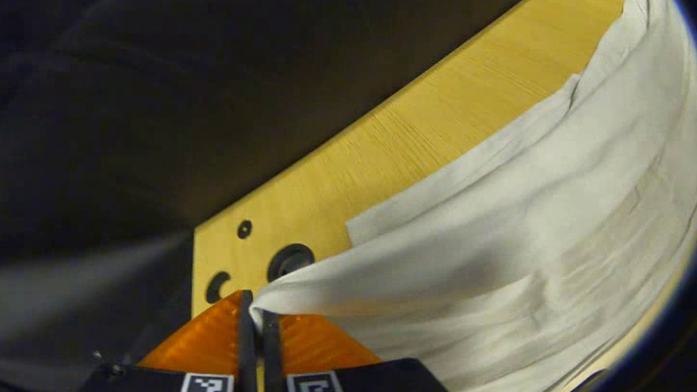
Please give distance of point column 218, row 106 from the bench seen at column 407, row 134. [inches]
7.4
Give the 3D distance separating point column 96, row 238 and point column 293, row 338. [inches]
13.2
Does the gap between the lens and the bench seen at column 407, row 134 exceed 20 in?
no
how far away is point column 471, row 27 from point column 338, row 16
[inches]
7.3
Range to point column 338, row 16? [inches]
7.9
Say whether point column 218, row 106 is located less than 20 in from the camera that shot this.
yes
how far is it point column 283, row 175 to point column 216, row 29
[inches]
8.8
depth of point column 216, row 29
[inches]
6.3
